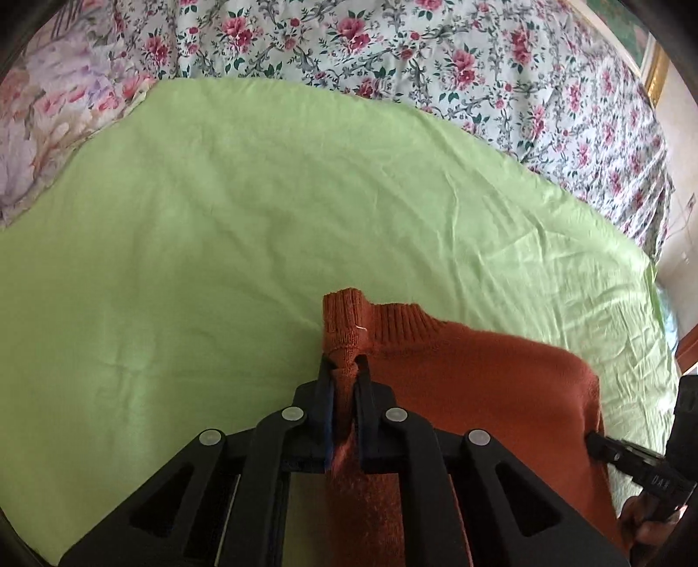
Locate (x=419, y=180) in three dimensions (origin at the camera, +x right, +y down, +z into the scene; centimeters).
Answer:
(7.3, -10.9, 23.8)

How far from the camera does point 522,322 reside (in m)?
0.211

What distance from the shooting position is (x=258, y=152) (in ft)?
0.674

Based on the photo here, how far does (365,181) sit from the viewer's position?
8.66 inches

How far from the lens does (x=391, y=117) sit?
10.65 inches

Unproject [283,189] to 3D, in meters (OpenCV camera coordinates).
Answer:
(-0.047, -0.081, 0.195)

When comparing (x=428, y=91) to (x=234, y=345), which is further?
(x=428, y=91)

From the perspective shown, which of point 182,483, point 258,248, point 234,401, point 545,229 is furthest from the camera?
point 545,229

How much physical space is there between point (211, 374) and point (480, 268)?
0.220m

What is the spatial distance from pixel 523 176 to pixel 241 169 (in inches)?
14.90

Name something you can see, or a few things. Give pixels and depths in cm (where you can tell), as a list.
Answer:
- light green sheet (262,218): 17.8 cm
- small sweater (480,384): 12.7 cm
- floral bedcover (436,52)

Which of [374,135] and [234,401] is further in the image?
[374,135]

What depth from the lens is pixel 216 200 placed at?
6.88 inches

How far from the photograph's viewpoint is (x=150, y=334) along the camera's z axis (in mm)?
122

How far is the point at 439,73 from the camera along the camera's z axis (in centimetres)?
24.4

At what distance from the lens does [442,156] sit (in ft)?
0.880

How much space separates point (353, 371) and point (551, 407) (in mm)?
128

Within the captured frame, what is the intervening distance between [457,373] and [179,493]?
0.134 meters
